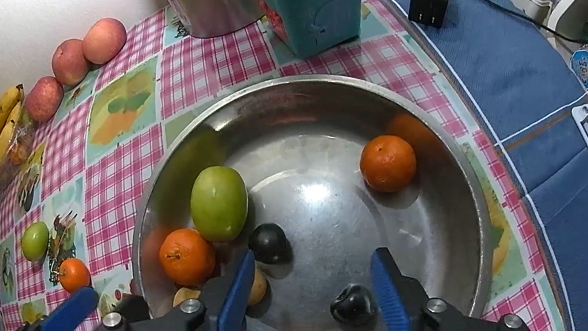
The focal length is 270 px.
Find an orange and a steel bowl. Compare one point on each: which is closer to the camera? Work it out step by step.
Orange: at (387, 164), depth ≈ 16.0 cm
Steel bowl: at (295, 136), depth ≈ 20.3 cm
Comparison: 16.0 < 20.3
Closer: orange
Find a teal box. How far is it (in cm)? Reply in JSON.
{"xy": [310, 1], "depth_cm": 17.0}
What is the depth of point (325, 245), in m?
0.178
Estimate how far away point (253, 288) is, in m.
0.154
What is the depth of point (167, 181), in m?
0.182
